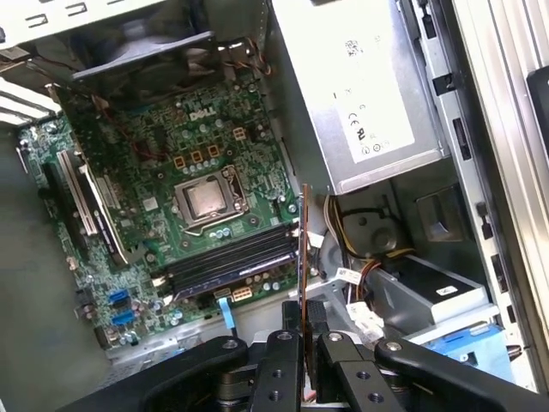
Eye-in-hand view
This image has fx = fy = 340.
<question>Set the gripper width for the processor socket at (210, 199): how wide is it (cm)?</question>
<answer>Approximately 6.6cm.</answer>
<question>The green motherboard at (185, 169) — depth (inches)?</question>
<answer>13.5in or so.</answer>
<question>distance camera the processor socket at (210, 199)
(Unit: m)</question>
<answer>Looks like 0.349m.</answer>
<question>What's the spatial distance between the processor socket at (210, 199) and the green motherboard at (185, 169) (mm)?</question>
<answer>It's about 39mm.</answer>
